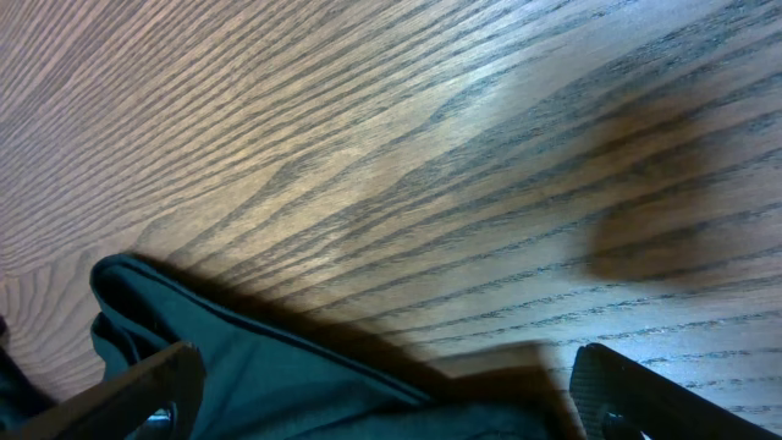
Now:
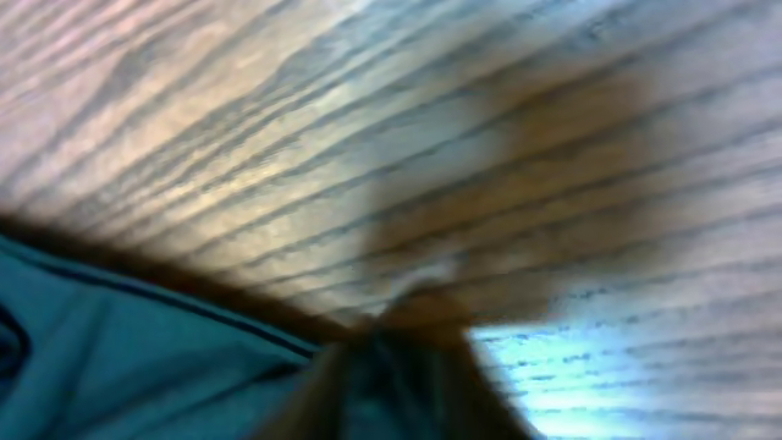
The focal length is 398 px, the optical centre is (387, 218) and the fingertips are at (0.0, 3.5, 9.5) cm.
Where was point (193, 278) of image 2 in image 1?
[323, 326]
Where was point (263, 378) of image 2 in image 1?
[380, 411]
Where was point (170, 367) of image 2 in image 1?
[303, 393]
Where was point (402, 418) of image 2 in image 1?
out of view
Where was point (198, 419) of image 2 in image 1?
[324, 437]
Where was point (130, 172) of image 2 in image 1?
[279, 245]
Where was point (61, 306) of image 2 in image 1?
[222, 339]
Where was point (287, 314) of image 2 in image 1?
[397, 360]
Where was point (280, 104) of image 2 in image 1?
[398, 206]
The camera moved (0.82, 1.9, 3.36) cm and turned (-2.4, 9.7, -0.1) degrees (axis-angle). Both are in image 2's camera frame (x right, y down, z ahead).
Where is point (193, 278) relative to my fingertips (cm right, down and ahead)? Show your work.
Match in image 1: (323, 326)
Lens distortion: small
With the camera's turn undone = (323, 326) rotated by (2.4, -9.7, 0.1) degrees = (252, 312)
Disparity in x = 252 − 193 = 59 px
Pixels from centre = 252 − 387 = -135 px
Depth = (focal length × move right − pixels from centre × move ahead) ÷ disparity = (398 × 0.82 − (-135) × 3.36) ÷ 59 = (326.36 − (-453.6)) ÷ 59 = 779.96 ÷ 59 = 13.2 cm
Right of the camera = (x − centre x) × depth ÷ focal length = (193 − 387) × 13.2 ÷ 398 = -6.4 cm
Down from the camera = (y − centre y) × depth ÷ focal length = (278 − 218) × 13.2 ÷ 398 = 2.0 cm
Offset = (right, down, depth) − fingertips = (-6.4, 2.0, 13.2) − (0.0, 3.5, 9.5) = (-6.4, -1.5, 3.7) cm
Is that point where the fingertips would close? no
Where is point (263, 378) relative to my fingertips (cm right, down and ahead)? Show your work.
Match in image 1: (380, 411)
Lens distortion: small
With the camera's turn undone = (380, 411) rotated by (2.4, -9.7, 0.1) degrees = (312, 394)
Disparity in x = 312 − 263 = 49 px
Pixels from centre = 312 − 387 = -75 px
Depth = (focal length × move right − pixels from centre × move ahead) ÷ disparity = (398 × 0.82 − (-75) × 3.36) ÷ 49 = (326.36 − (-252)) ÷ 49 = 578.36 ÷ 49 = 11.8 cm
Right of the camera = (x − centre x) × depth ÷ focal length = (263 − 387) × 11.8 ÷ 398 = -3.7 cm
Down from the camera = (y − centre y) × depth ÷ focal length = (378 − 218) × 11.8 ÷ 398 = 4.7 cm
Offset = (right, down, depth) − fingertips = (-3.7, 4.7, 11.8) − (0.0, 3.5, 9.5) = (-3.7, 1.2, 2.3) cm
Is that point where the fingertips would close? no
